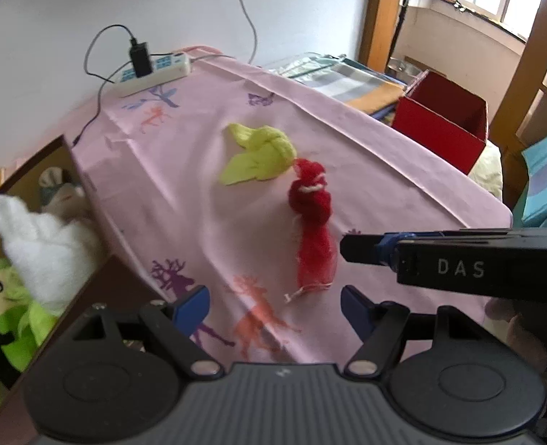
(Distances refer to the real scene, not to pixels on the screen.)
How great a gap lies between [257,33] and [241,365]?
90.2 cm

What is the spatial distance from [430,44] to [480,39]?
0.501 meters

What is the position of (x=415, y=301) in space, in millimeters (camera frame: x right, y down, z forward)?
(132, 74, 219)

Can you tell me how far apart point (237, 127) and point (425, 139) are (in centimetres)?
35.5

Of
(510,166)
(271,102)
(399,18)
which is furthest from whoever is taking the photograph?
(399,18)

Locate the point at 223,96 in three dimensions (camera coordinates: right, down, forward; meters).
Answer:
(-0.087, -0.215, 0.420)

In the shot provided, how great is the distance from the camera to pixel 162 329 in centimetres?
7.7

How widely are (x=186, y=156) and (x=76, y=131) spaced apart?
292mm

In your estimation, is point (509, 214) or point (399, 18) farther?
point (399, 18)

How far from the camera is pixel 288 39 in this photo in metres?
0.805

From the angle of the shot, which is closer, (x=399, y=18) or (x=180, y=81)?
(x=180, y=81)

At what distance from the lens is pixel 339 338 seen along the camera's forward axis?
20.6 cm

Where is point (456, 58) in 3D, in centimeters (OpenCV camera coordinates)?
(159.4, -145.7, 162.1)

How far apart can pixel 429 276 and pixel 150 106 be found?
1.608ft

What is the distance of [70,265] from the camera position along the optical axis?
0.445ft

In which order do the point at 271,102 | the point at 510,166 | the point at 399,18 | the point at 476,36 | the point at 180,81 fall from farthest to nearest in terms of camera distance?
the point at 476,36 > the point at 399,18 > the point at 510,166 > the point at 180,81 > the point at 271,102

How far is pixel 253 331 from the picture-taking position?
8.25 inches

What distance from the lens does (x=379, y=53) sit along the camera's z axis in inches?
47.73

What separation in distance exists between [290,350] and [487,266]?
16.8cm

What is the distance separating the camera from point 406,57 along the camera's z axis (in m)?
1.981

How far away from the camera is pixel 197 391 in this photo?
0.050 meters

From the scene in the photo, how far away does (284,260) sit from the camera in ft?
0.816

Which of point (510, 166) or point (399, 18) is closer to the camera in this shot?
point (510, 166)
